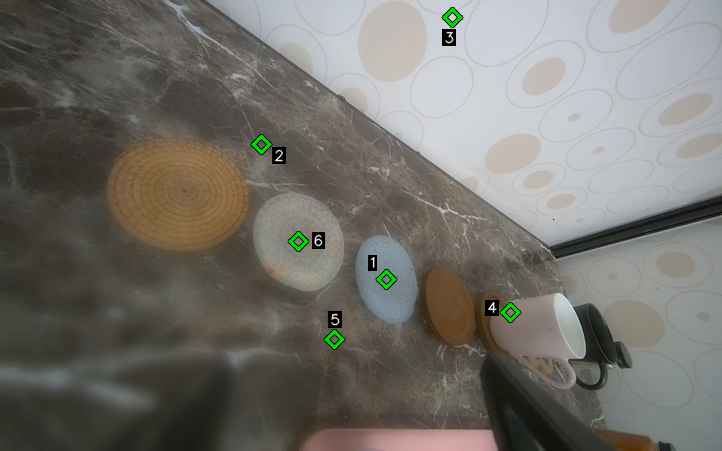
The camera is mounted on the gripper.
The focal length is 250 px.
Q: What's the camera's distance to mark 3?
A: Around 359 mm.
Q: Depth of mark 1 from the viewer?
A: I'd say 330 mm.
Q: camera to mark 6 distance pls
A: 277 mm.
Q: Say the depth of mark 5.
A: 268 mm, roughly.
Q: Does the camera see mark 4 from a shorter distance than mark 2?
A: no
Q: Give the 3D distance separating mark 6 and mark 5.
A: 105 mm or so.
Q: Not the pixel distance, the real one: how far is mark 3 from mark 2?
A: Just about 316 mm.
